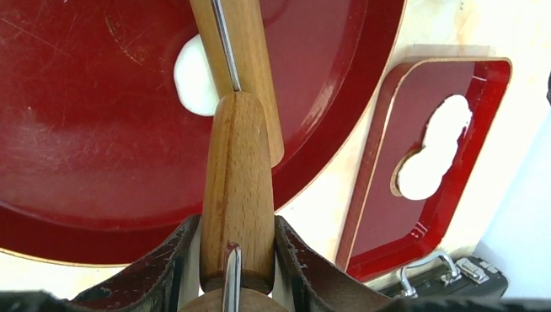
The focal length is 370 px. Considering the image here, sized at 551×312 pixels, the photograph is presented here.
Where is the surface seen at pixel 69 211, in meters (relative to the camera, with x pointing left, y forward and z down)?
(0.122, 0.205, 0.033)

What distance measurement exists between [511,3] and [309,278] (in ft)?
1.270

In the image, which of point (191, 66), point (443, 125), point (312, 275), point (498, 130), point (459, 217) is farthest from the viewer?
point (459, 217)

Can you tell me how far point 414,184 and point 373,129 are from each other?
0.105 meters

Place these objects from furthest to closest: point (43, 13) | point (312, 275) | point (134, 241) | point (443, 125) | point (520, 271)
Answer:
point (520, 271)
point (443, 125)
point (134, 241)
point (43, 13)
point (312, 275)

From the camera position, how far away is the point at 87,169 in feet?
0.660

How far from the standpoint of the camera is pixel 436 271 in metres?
0.518

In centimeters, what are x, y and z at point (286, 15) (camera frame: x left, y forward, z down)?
(-0.6, 23.1, -8.7)

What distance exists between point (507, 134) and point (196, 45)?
43.4 centimetres

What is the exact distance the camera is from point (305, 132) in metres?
0.280

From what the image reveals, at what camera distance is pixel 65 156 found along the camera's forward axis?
0.628ft

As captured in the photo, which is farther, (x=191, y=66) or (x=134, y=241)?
(x=134, y=241)

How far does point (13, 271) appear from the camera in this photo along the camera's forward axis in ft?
0.667

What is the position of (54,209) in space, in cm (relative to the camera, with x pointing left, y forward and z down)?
(12.8, 19.9, 3.1)

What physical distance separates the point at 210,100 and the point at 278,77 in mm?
56

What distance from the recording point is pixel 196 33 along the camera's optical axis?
20.5 cm

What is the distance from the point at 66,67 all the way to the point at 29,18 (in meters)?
0.026

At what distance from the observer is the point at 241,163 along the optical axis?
0.456 feet

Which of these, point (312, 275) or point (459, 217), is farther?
point (459, 217)

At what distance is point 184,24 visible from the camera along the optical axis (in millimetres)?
199

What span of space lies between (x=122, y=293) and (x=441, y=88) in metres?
0.355

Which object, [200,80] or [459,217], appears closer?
[200,80]

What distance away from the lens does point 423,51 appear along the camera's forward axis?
32.1cm
